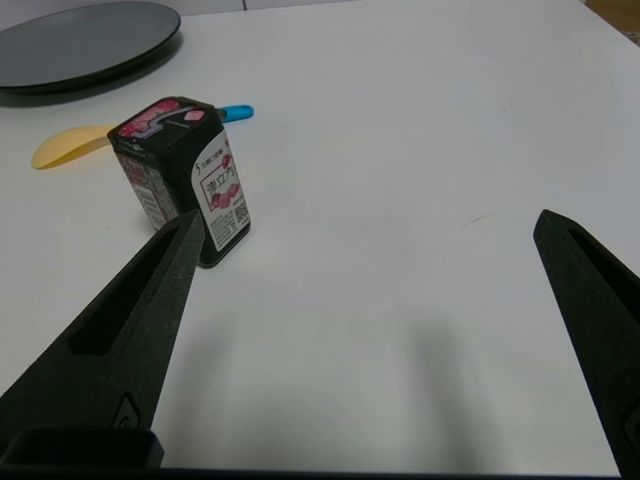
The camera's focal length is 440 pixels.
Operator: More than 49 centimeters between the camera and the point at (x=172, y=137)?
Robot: No
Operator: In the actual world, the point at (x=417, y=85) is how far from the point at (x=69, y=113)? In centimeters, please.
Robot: 31.5
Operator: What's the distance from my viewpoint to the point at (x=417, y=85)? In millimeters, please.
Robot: 378
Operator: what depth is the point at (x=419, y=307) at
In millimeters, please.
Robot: 214
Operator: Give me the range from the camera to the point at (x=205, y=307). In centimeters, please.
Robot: 22.7
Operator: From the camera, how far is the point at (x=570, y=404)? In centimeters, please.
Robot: 17.3
